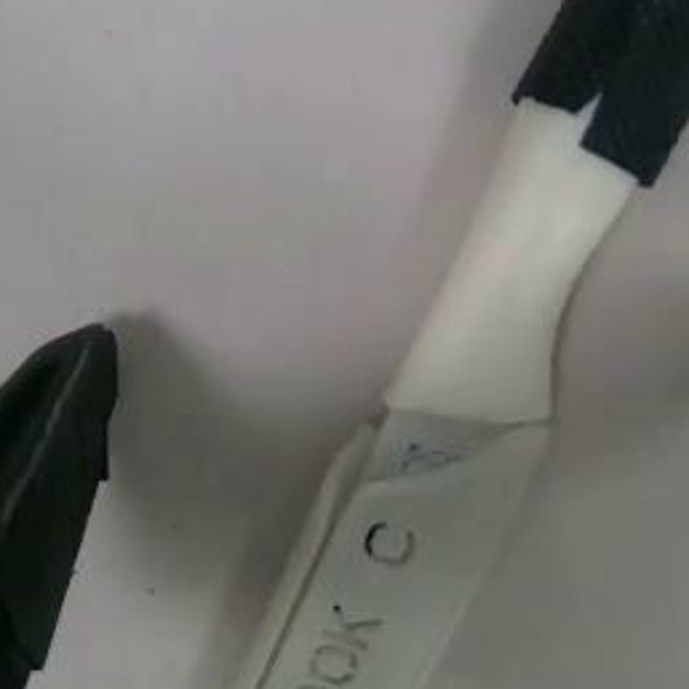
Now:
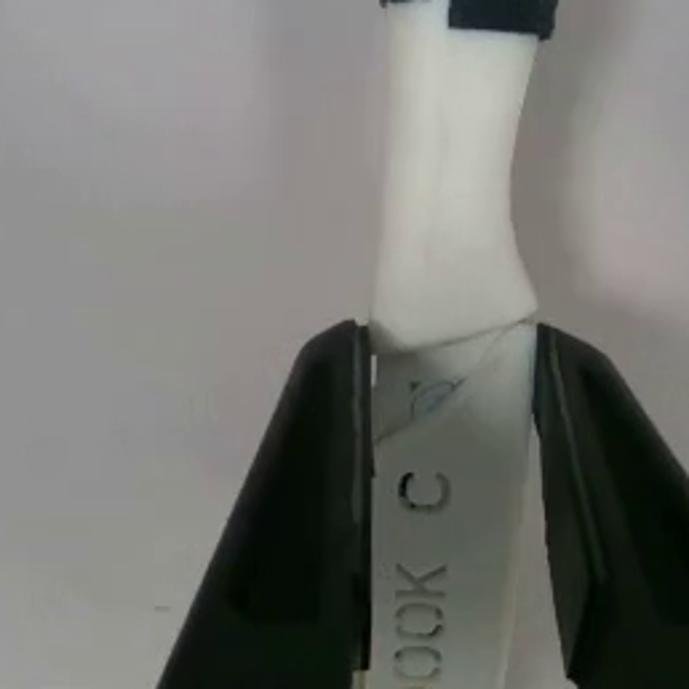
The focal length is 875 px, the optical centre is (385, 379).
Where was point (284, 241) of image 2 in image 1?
[282, 162]
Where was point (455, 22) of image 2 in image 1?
moved
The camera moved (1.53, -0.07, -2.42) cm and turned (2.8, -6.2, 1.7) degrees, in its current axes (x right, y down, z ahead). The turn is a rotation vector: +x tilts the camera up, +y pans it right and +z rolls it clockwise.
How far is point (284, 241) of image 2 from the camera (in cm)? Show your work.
Same point in image 1: (282, 162)
Lens distortion: small
Without the rotation = (282, 162) rotated by (-2.8, 6.2, -1.7) degrees = (372, 210)
Parallax in x = 372 - 284 = 88 px
Pixels from centre = 372 - 385 = -13 px
Depth = (focal length * move right - pixels from centre * move ahead) / parallax = (875 * 1.53 - (-13) * (-2.42)) / 88 = (1338.75 - 31.46) / 88 = 1307.29 / 88 = 14.9 cm
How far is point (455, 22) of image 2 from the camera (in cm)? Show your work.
Same point in image 1: it moved, so can't triangulate
Depth ~ 9.7 cm
